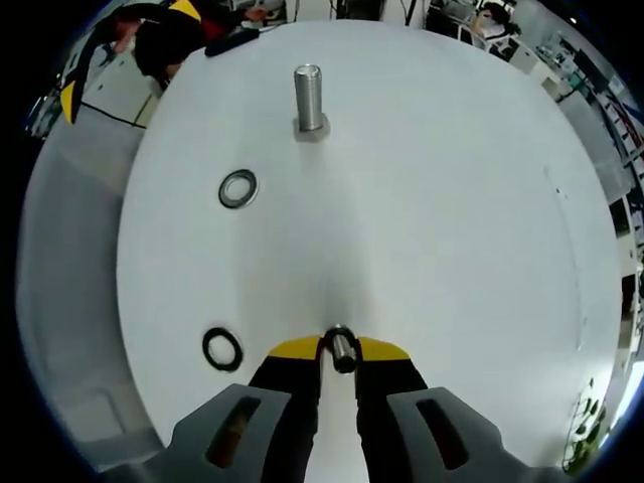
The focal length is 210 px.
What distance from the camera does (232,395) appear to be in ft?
0.170

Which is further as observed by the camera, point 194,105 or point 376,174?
point 194,105

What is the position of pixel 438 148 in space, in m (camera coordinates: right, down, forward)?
(0.105, -0.094, 0.171)

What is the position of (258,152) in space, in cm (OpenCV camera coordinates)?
(-6.1, -8.1, 16.5)

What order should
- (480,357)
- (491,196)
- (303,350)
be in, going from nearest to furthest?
1. (303,350)
2. (480,357)
3. (491,196)

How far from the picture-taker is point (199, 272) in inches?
5.55

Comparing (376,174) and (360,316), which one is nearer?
(360,316)

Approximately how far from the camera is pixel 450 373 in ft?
0.413

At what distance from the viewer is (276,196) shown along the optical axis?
15.5 centimetres

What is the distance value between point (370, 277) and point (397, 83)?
23.5cm

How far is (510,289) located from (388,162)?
0.532ft

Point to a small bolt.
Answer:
(343, 353)

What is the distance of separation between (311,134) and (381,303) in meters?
0.146

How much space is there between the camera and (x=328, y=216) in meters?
0.152

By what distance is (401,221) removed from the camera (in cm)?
15.2

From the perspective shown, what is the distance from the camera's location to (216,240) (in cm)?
14.7

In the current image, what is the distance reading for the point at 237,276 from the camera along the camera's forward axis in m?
0.141

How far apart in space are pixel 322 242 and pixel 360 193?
0.155 feet
